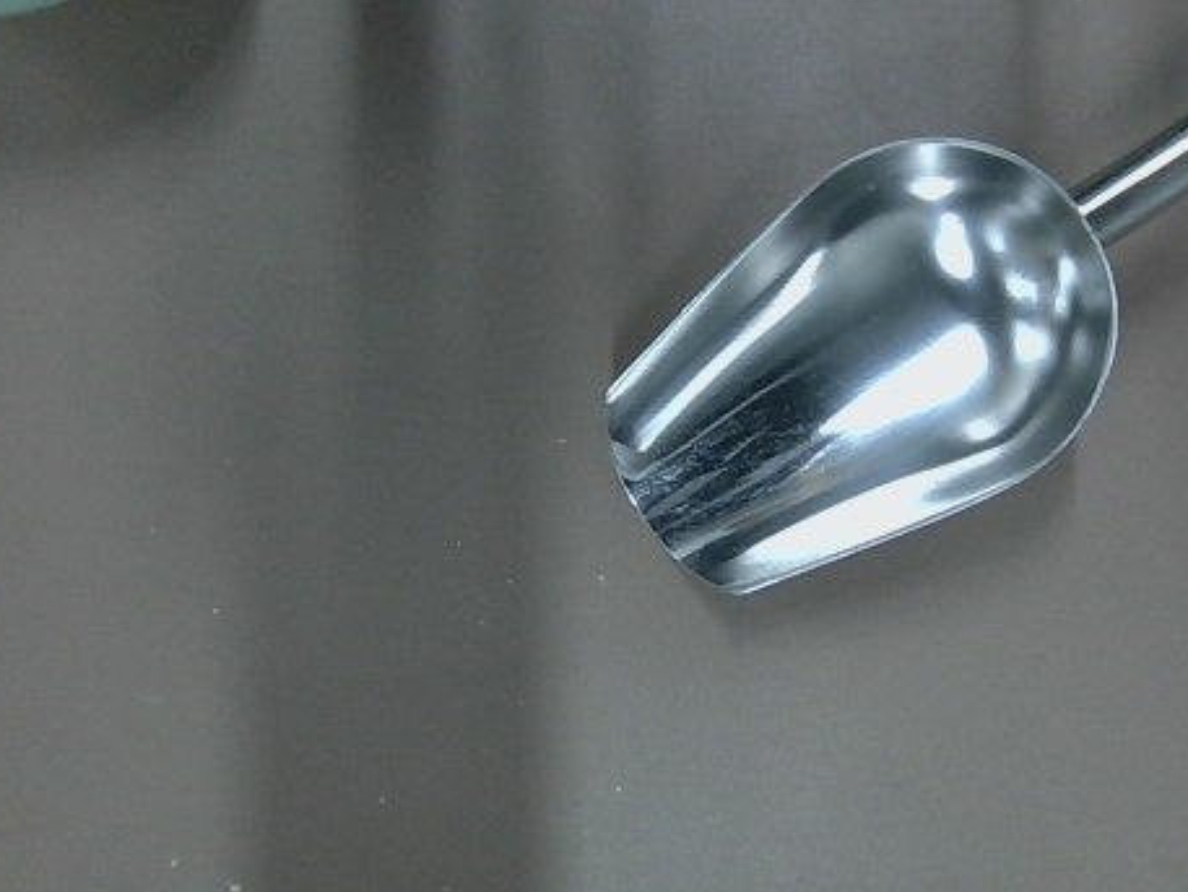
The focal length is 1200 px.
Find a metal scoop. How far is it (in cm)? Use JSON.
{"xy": [900, 349], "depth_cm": 33.3}
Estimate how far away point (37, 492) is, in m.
0.356
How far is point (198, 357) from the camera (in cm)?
35.6
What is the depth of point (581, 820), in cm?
35.9
